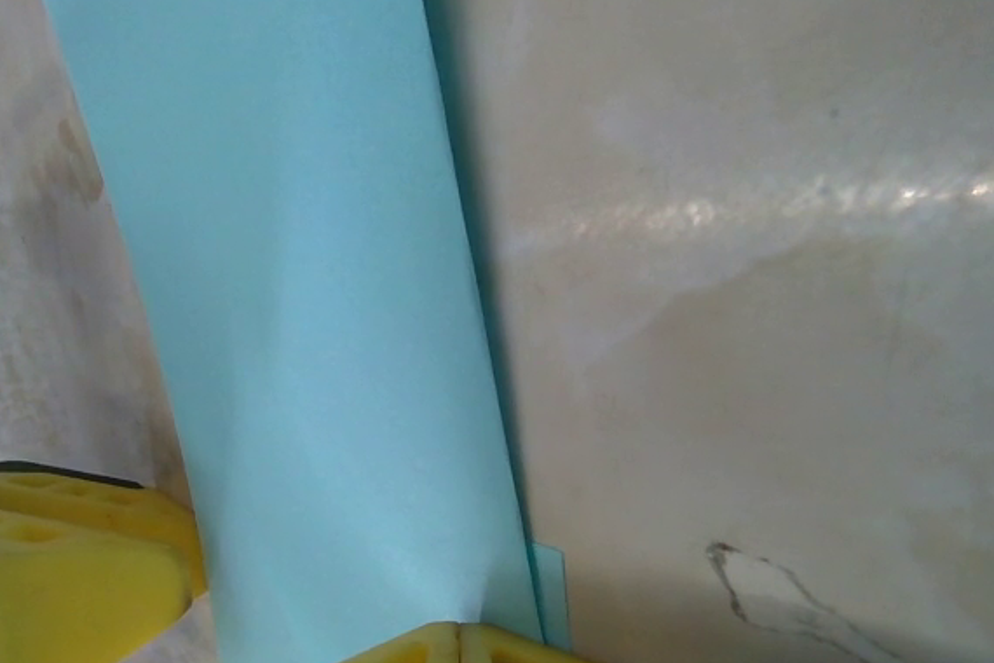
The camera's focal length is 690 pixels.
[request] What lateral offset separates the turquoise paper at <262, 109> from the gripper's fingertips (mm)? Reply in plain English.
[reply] The left-right offset of the turquoise paper at <262, 109> with respect to the end effector is 27 millimeters to the left.
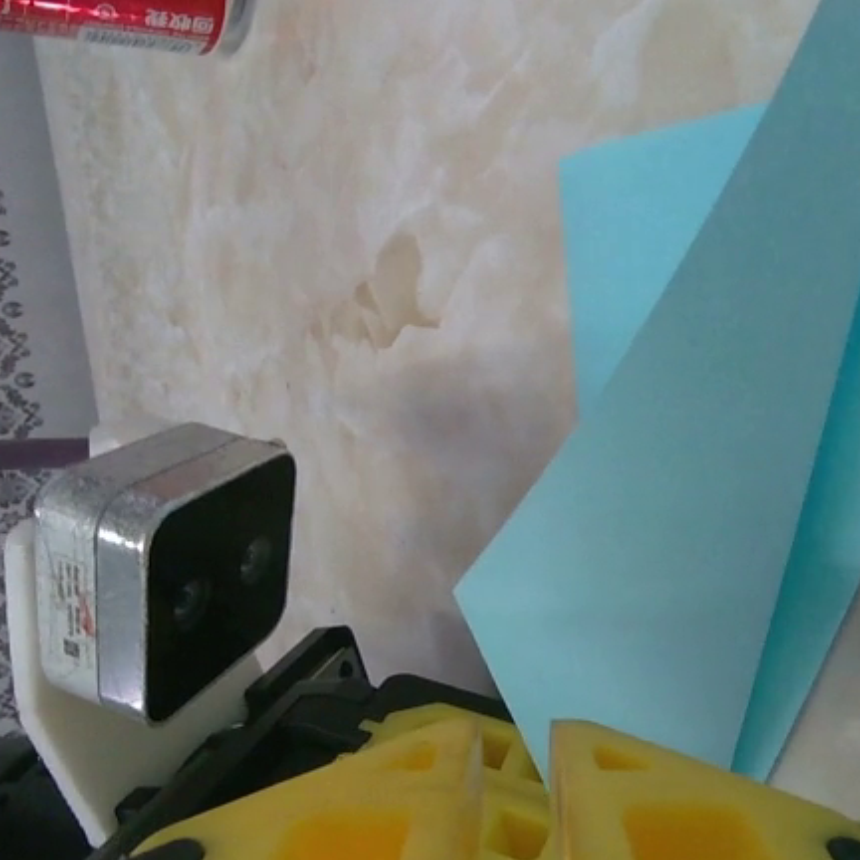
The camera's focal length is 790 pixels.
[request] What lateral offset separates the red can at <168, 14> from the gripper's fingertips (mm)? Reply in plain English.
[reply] The left-right offset of the red can at <168, 14> with respect to the end effector is 108 millimeters to the left.
